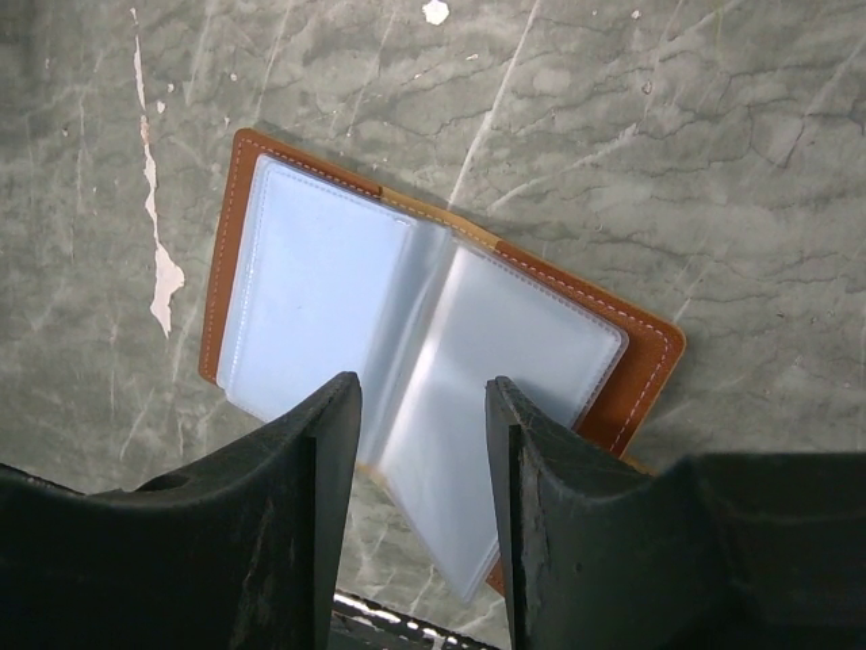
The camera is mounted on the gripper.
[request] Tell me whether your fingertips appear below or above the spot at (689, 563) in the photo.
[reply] Above
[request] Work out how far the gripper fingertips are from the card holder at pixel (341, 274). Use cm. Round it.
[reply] Approx. 5 cm
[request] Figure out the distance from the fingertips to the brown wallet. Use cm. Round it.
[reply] Approx. 6 cm
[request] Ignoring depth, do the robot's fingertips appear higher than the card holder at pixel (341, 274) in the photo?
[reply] No
